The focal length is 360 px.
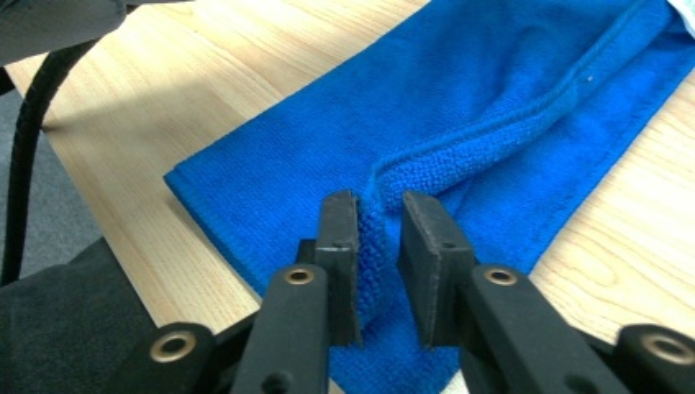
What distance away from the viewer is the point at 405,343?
0.321ft

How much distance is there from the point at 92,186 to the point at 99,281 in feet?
0.187

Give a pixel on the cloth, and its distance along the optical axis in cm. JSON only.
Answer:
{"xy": [490, 97], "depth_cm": 18.2}

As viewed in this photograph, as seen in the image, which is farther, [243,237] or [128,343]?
[128,343]

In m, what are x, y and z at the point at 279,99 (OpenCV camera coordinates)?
(-0.039, -0.056, 0.207)

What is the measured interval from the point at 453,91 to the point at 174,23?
0.219 meters

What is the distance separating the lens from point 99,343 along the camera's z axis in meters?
0.177

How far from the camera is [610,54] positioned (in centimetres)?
18.5

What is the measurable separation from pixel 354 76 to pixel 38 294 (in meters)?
0.222

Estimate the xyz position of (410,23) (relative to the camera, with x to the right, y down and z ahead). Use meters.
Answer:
(0.039, -0.105, 0.217)

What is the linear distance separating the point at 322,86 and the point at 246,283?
110mm

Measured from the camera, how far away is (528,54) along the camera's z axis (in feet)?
0.625

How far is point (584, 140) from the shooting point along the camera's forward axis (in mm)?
166

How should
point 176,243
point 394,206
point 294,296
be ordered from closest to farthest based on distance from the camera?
point 294,296, point 394,206, point 176,243

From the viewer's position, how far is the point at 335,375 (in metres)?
0.093

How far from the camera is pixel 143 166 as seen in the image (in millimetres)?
187

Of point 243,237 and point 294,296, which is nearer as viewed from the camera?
point 294,296

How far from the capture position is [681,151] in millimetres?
160
